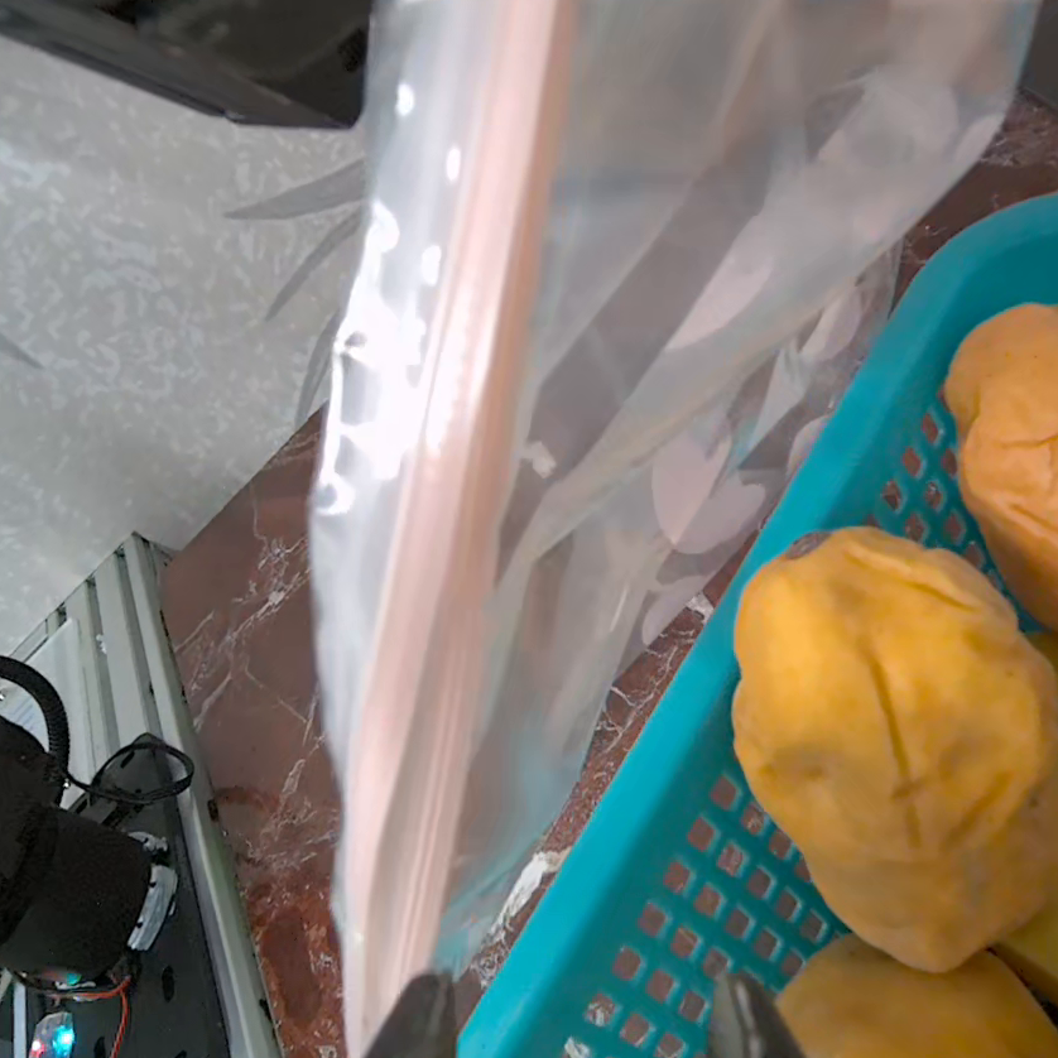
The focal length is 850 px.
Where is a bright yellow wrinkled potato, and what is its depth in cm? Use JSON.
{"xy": [893, 716], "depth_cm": 15.7}
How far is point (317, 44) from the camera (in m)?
0.092
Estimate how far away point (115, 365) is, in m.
0.604
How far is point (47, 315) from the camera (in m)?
0.571
